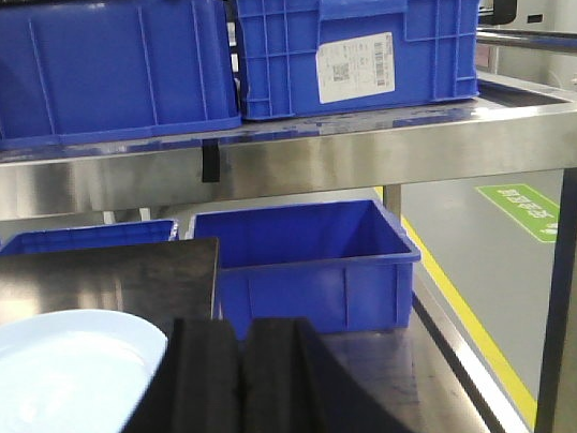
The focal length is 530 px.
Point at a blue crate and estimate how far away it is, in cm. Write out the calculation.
Position in the image: (315, 32)
Endpoints: (237, 45), (475, 45)
Size in the image = 475 − 237 = 238 px
Actual size ≈ 29.0 cm
Distance from the camera = focal length × actual size / size in the image = 530 × 29.0 / 238 = 64.6 cm
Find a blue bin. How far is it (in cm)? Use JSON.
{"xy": [136, 66], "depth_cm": 67.3}
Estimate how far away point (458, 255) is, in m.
2.387
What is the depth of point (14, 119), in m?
0.673
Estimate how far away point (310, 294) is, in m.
1.083
